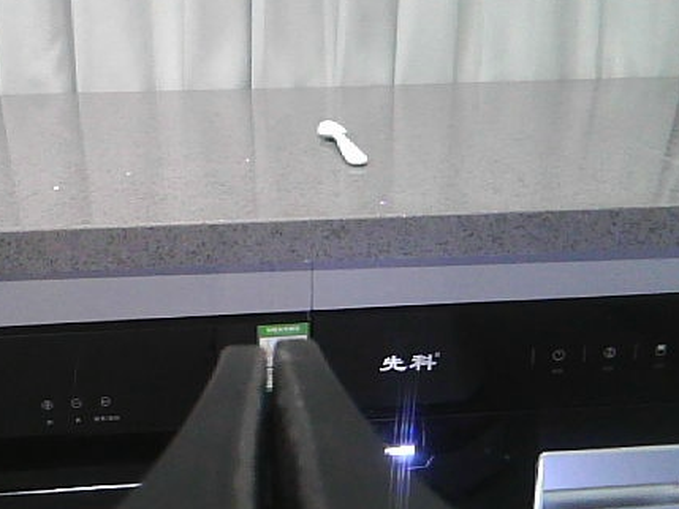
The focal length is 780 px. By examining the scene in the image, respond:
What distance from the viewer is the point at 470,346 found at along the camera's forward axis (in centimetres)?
72.3

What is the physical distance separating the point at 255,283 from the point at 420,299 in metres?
0.14

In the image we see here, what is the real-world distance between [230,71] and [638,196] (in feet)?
2.30

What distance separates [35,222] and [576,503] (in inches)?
22.29

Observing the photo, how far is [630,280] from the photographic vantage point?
0.72 metres

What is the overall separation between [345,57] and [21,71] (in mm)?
500

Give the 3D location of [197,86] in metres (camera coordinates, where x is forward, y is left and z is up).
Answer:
(1.208, 0.221, 0.263)

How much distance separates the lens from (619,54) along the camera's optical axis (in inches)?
51.48

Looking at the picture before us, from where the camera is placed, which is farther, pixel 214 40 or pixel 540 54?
pixel 540 54

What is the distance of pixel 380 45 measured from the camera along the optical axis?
1235mm

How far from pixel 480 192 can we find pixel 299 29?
603 mm

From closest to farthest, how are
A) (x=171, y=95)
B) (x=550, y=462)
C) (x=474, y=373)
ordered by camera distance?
(x=474, y=373), (x=550, y=462), (x=171, y=95)

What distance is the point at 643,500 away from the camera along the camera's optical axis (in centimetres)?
81.4

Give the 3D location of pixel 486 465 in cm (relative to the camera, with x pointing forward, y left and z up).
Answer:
(77.2, -13.5, -19.5)

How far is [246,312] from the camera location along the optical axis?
676 mm

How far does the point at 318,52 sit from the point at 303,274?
2.142 ft

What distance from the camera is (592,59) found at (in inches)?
51.05

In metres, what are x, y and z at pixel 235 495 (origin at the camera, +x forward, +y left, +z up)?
(0.079, 0.010, -0.023)

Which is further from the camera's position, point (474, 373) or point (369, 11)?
point (369, 11)

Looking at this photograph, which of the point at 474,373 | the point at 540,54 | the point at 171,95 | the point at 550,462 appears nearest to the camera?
the point at 474,373

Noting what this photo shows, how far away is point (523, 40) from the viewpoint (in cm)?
126.8

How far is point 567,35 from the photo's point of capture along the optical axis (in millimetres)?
1278

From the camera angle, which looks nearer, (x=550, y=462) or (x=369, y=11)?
(x=550, y=462)
